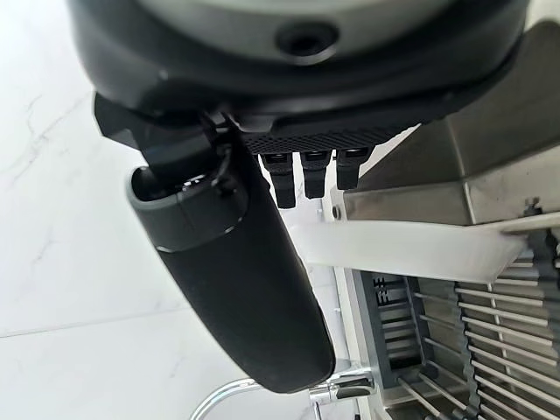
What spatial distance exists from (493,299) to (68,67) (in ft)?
2.645

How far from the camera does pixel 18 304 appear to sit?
0.479 metres

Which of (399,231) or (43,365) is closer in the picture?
(399,231)

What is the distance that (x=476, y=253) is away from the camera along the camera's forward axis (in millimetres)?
171

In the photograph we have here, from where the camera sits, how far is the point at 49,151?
0.521m

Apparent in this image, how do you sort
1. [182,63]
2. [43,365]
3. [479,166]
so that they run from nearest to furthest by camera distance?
[182,63], [479,166], [43,365]

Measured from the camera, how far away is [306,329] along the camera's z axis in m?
0.073

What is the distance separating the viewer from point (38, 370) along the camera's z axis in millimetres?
469

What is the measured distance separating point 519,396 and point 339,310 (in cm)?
31.3

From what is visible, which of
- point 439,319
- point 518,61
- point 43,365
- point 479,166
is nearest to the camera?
point 518,61

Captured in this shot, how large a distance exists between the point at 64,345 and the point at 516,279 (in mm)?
666

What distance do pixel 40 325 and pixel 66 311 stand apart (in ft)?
0.170

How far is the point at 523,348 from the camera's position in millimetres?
217

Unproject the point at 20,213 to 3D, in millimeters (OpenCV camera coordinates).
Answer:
(-490, -12, 500)

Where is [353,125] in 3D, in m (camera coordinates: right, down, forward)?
(0.018, -0.022, 0.063)

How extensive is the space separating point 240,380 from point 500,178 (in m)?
0.443

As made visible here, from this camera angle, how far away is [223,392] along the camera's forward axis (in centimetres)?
42.8

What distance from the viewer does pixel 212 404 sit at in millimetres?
422

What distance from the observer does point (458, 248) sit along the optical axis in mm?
170

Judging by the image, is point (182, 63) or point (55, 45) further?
point (55, 45)

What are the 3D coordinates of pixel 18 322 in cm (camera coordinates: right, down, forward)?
(-47.3, 18.8, 47.6)

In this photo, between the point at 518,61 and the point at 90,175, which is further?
the point at 90,175

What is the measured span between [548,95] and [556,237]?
86 mm
